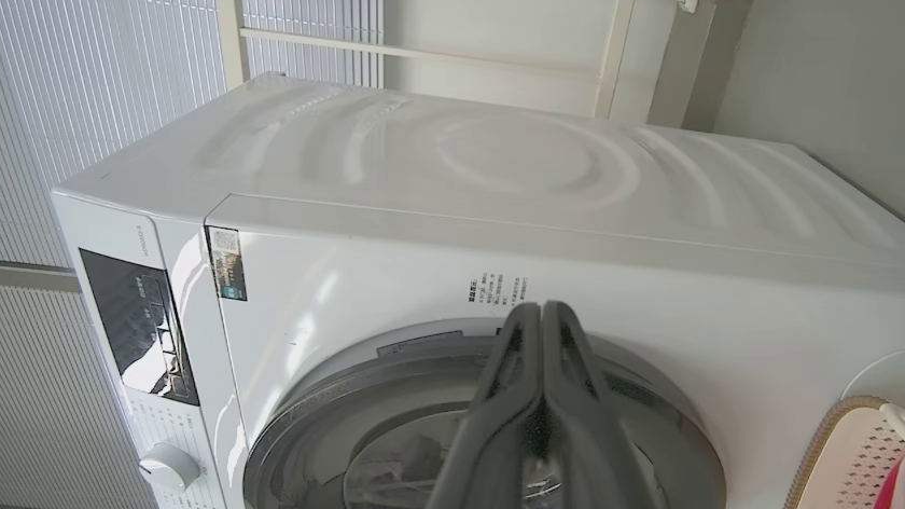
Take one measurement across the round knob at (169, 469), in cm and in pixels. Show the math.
Real span ≈ 5.2 cm
Endpoints: (149, 449), (187, 487)
Span in pixels = √((187 - 149)² + (487 - 449)²) = 54 px
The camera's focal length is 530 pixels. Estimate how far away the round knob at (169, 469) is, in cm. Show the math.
Distance = focal length · real span / span in pixels = 530 · 5.2 / 54 = 51.0 cm
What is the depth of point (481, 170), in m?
0.547
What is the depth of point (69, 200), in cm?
40.3
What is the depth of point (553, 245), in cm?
43.0
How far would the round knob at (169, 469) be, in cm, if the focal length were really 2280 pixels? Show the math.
Distance = focal length · real span / span in pixels = 2280 · 5.2 / 54 = 219.6 cm
